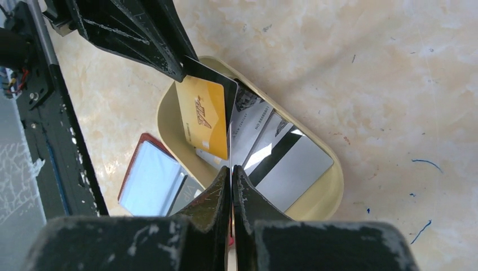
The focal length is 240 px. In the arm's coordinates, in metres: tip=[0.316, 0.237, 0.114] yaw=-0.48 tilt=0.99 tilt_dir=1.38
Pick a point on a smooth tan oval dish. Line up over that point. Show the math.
Smooth tan oval dish: at (315, 205)
Spot straight below the gripper: (272, 164)
Error right in the image ≈ 0.040 m
Error up in the image ≈ -0.036 m
Image right, in the arm's axes = (cos(yaw), sin(yaw)) = (cos(-0.48), sin(-0.48)) = (0.887, -0.462)
Image up, in the arm's axes = (-sin(yaw), cos(yaw)) = (0.462, 0.887)
Move = error right · image right + error up · image up = 0.040 · (0.887, -0.462) + (-0.036) · (0.462, 0.887) = (0.019, -0.050) m
Target = tip + move = (0.316, 0.237) + (0.019, -0.050) = (0.335, 0.187) m
Distance to move = √(0.019² + (-0.050)²) = 0.053 m
Lined up before moving (within 0.02 m)? 0.053 ≥ 0.02, so no
